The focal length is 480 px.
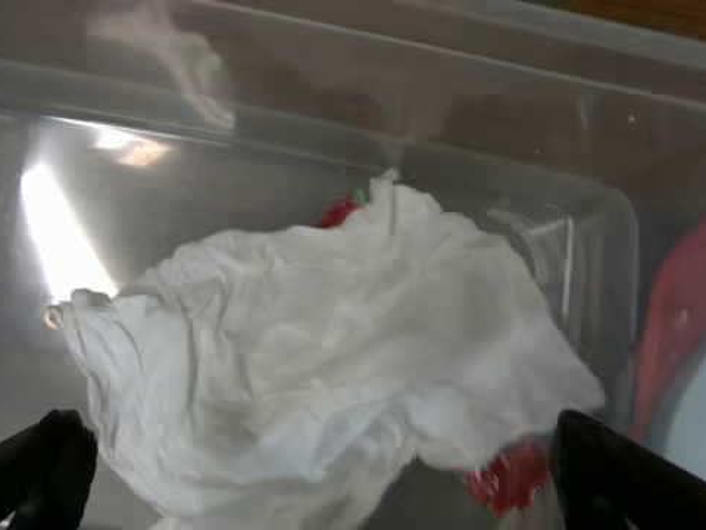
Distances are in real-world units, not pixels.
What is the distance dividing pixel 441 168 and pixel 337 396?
0.106 meters

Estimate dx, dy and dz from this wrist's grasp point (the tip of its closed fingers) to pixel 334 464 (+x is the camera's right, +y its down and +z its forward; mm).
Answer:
(1, 31, 61)

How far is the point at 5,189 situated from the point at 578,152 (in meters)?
0.237

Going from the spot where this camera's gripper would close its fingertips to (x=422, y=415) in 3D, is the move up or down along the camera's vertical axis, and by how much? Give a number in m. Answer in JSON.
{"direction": "down", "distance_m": 0.020}

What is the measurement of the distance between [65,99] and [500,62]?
18.0 cm

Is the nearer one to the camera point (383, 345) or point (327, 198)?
point (383, 345)

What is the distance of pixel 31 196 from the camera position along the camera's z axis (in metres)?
0.179

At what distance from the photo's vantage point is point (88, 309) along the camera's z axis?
15.3 cm

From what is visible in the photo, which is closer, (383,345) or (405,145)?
(383,345)

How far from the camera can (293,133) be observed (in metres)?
0.194

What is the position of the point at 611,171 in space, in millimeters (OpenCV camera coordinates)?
(111, -40, 213)

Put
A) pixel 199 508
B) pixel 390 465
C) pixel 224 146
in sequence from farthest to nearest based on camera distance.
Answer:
pixel 224 146
pixel 390 465
pixel 199 508

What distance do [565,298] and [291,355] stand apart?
119 mm

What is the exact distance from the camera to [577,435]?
0.088 meters

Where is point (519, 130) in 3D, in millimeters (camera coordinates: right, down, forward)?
(71, -58, 209)

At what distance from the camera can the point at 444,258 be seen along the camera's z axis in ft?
0.571

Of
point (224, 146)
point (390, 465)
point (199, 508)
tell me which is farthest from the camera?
point (224, 146)

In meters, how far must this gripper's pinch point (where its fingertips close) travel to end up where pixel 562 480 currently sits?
0.048

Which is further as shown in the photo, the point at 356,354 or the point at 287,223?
the point at 287,223

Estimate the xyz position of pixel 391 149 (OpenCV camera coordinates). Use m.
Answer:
(0.016, -0.048, 0.201)

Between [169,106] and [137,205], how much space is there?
0.041m

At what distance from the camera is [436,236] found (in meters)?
0.175

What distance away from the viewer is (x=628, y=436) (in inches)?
7.83

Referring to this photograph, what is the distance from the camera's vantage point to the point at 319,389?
0.157 meters

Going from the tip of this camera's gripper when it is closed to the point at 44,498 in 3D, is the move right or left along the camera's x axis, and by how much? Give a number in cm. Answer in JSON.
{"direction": "left", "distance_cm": 4.6}

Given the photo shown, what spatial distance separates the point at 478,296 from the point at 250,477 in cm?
9.9

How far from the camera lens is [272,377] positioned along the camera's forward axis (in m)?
0.158
